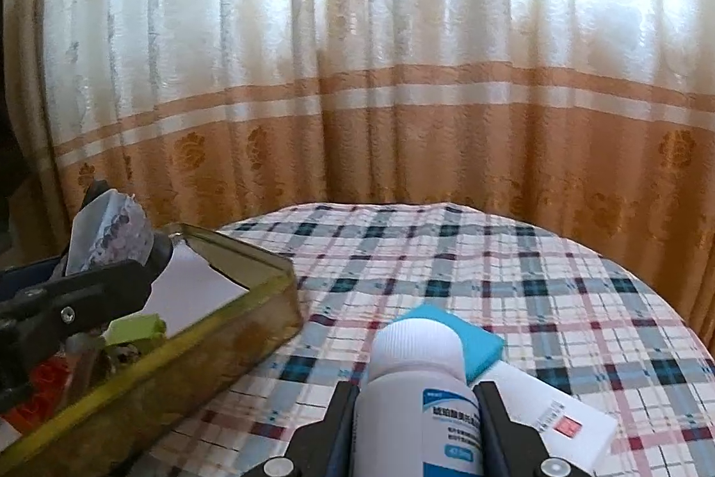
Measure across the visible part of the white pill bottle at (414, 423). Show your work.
Physical size ≈ 3.2 cm
Edges: (354, 423), (479, 423)
Apparent size = 479 - 354 = 125 px
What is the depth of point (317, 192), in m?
0.672
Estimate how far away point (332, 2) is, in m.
0.508
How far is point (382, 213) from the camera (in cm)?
45.8
